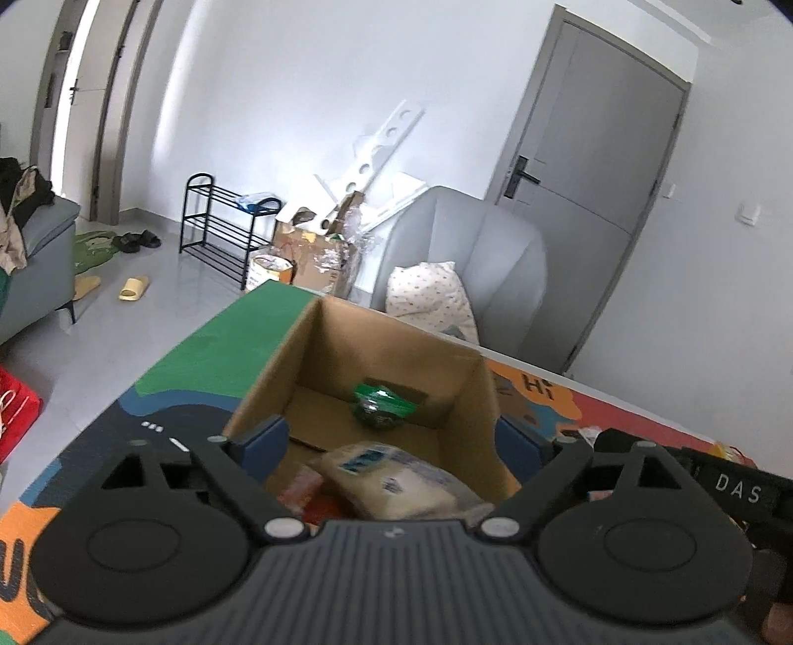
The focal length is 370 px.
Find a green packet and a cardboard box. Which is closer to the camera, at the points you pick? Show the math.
Green packet: pixel (378, 406), depth: about 31.5 cm
Cardboard box: pixel (326, 263), depth: about 182.9 cm
Depths: 31.5 < 182.9
Answer: green packet
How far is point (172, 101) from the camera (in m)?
1.868
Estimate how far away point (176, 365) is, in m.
0.328
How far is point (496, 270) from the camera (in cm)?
107.9
